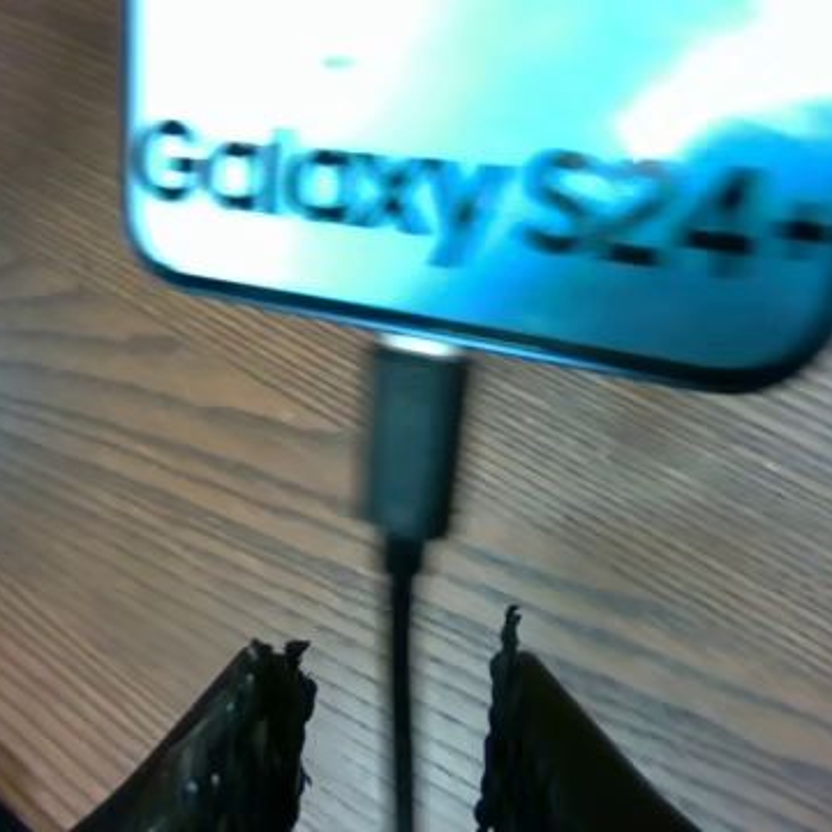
finger alignment to the phone = Right by 1.4 centimeters; up by 6.2 centimeters
range to the phone = 6.5 centimeters
